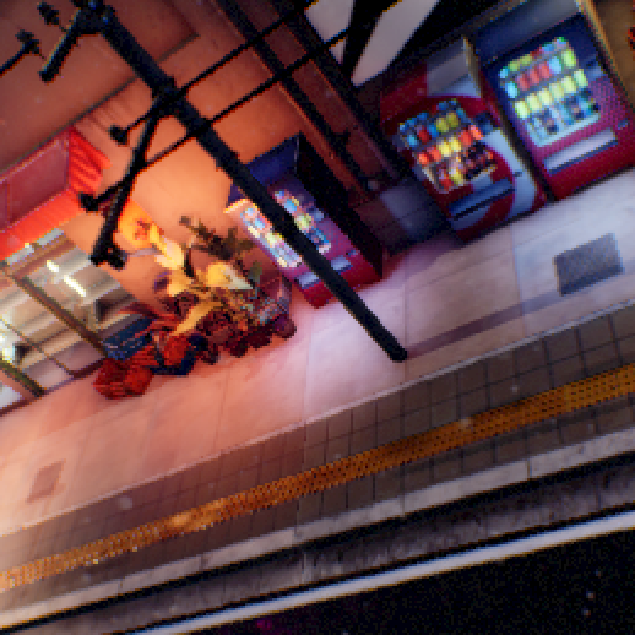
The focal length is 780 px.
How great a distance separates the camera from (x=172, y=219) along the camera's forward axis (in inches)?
447

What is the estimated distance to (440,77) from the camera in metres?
8.86

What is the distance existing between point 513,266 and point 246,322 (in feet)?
13.3

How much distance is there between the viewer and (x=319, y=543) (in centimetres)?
853

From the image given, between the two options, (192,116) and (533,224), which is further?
(533,224)

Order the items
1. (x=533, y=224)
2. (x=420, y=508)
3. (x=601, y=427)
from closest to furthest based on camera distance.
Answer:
1. (x=601, y=427)
2. (x=420, y=508)
3. (x=533, y=224)

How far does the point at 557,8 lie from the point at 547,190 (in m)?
2.30

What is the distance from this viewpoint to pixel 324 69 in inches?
361

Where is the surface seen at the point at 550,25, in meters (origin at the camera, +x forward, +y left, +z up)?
(8.15, -2.38, 2.97)

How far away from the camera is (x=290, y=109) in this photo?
32.7 feet

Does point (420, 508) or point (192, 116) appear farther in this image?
point (420, 508)

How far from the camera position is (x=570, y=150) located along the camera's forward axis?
9131 mm

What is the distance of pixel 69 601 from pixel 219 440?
290 centimetres

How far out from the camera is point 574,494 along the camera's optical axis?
7.20 meters

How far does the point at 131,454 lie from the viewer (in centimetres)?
1171

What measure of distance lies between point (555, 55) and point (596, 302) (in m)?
2.86

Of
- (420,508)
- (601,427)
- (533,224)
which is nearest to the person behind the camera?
(601,427)

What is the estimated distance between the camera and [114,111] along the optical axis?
10166 mm

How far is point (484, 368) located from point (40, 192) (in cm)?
620

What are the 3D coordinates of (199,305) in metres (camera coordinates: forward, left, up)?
(11.17, 1.68, 0.15)

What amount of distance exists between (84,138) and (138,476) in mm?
4764

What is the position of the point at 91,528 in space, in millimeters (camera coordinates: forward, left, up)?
(11093, 3230, -3032)
